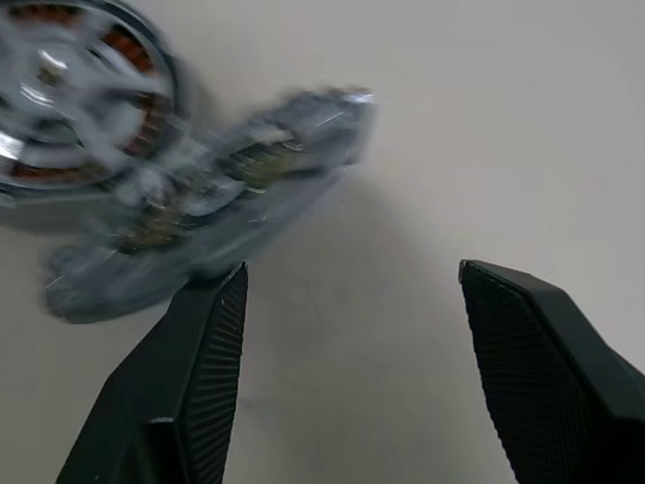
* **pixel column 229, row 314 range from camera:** 3.3 inches
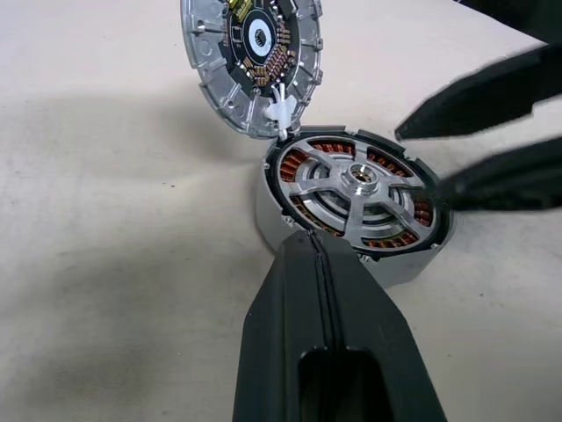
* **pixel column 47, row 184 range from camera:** 6.6 inches
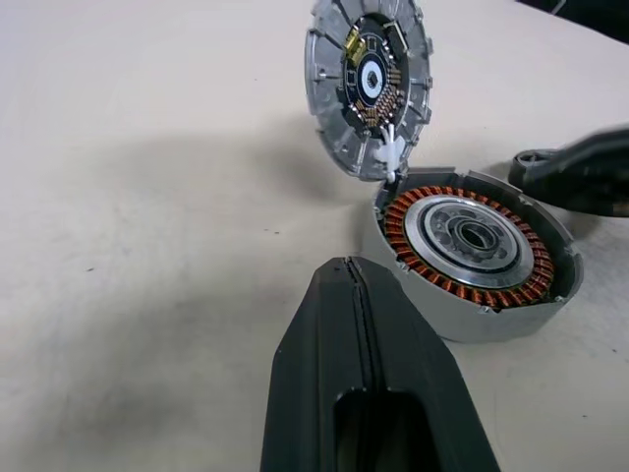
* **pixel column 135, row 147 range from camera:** 9.2 inches
